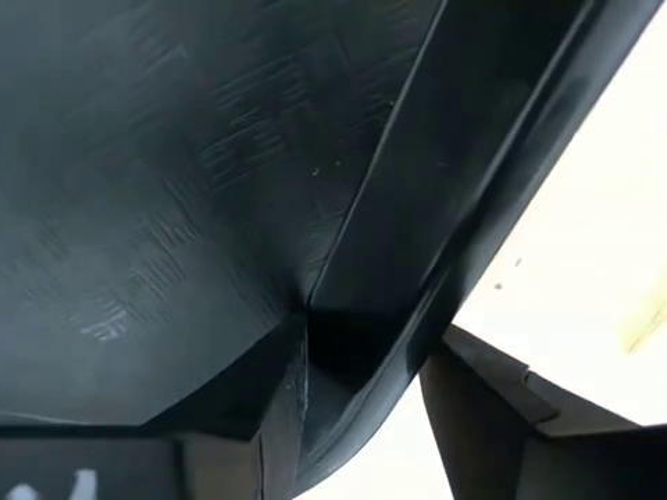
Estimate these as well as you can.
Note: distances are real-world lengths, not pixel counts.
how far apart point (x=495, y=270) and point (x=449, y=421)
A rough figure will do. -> roughly 46 mm
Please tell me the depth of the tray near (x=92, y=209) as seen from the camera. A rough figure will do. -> roughly 93 mm
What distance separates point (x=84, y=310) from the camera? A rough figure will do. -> roughly 106 mm
